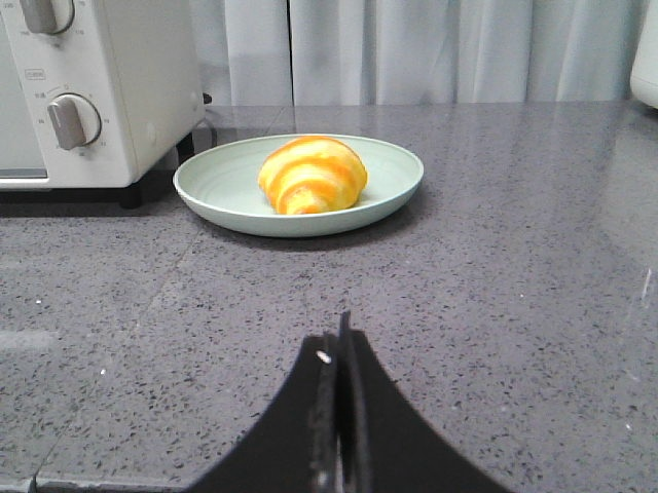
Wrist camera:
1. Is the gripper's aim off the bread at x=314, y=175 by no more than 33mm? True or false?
true
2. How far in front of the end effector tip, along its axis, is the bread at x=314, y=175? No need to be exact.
around 25cm
